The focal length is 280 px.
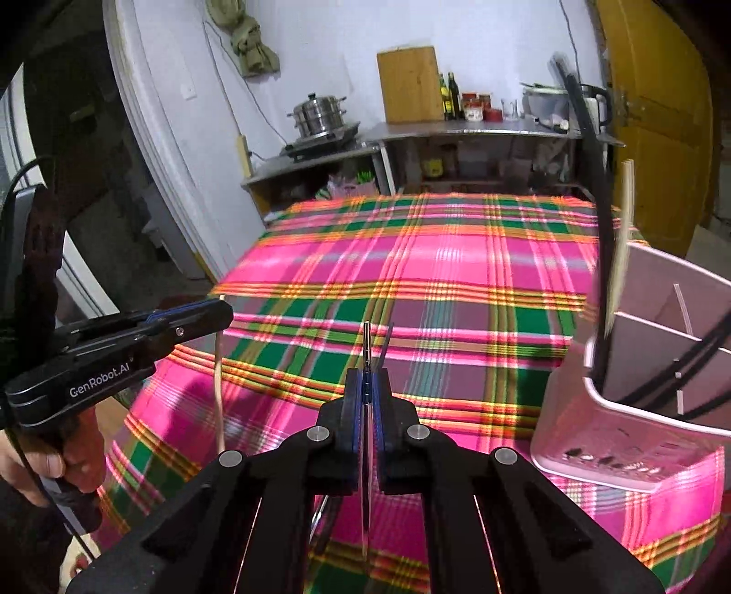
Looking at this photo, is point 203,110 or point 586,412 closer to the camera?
point 586,412

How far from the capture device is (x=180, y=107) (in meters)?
0.81

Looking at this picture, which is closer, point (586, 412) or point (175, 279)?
point (586, 412)

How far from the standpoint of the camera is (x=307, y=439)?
7.6cm

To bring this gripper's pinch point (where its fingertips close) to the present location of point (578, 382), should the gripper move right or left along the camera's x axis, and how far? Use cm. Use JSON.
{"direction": "right", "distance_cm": 10.8}

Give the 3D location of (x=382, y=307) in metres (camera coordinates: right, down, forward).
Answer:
(0.022, 0.000, 0.316)

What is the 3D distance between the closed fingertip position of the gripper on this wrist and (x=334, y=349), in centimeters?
16.9

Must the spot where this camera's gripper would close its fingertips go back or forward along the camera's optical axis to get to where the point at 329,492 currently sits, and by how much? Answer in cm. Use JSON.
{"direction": "back", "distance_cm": 6.3}

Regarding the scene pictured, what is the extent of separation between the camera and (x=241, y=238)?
1.34 m

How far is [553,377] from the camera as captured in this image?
0.658 feet

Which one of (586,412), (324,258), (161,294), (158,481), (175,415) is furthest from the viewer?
(161,294)

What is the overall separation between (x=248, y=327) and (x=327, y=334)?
0.12 metres

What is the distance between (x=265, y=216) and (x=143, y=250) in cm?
201.7

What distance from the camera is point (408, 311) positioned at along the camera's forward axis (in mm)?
303

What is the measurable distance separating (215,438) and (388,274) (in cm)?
28.0

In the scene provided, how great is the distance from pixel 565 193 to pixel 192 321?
5.209 feet

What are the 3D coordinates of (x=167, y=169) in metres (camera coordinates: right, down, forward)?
(-0.863, -0.608, 0.916)

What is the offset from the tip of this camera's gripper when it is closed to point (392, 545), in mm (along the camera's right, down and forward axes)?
(20, 132, 16)

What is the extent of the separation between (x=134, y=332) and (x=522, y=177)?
1.57 metres

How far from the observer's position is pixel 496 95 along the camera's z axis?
1.01m

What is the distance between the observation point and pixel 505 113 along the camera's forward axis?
102.8cm

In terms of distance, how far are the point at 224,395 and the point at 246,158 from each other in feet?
4.37

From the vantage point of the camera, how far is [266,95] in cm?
128.1

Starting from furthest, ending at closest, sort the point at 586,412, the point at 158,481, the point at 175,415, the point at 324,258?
the point at 324,258 > the point at 175,415 > the point at 158,481 > the point at 586,412

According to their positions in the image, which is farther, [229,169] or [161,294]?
[161,294]

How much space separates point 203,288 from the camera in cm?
184.5

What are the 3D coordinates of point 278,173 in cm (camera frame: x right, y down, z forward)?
(-40.3, -63.9, 120.1)
